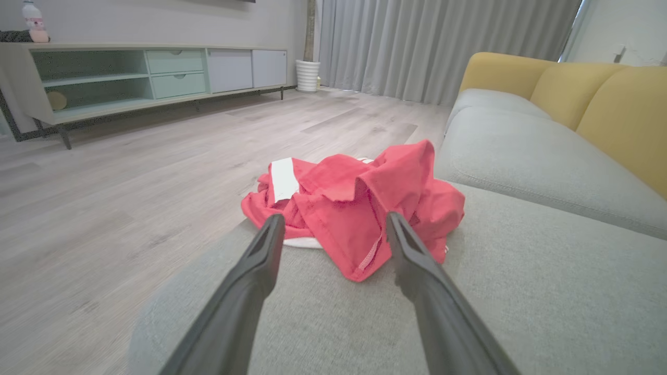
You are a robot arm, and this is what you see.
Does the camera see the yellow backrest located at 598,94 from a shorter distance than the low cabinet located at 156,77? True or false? True.
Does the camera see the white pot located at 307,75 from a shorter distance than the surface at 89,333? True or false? False.
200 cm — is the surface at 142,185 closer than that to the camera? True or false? True.
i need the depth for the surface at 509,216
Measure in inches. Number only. 14.7
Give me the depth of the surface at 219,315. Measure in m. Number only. 0.062
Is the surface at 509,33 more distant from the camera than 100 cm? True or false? True.
